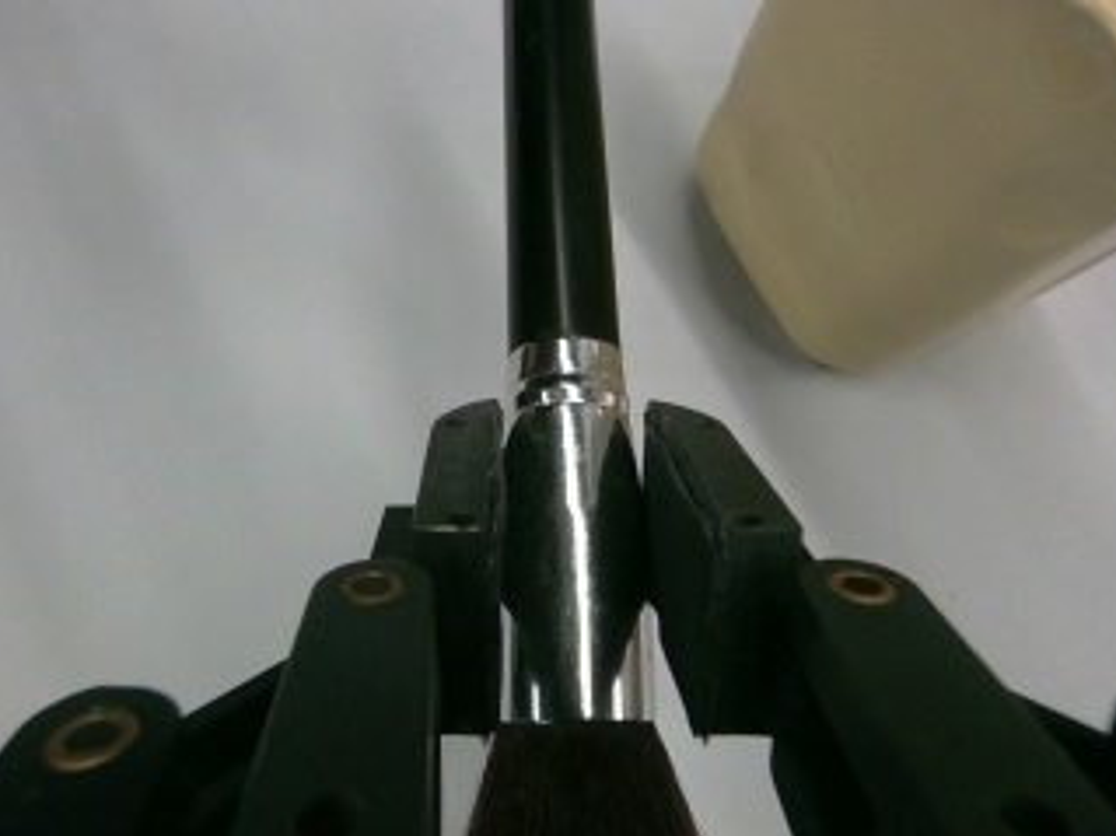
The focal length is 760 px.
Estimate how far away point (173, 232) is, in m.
0.20
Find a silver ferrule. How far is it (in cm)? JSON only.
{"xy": [575, 501], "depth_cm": 8.4}
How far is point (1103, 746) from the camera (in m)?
0.06
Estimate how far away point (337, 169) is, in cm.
21.0
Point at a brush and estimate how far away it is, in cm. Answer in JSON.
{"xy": [578, 778], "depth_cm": 7.0}
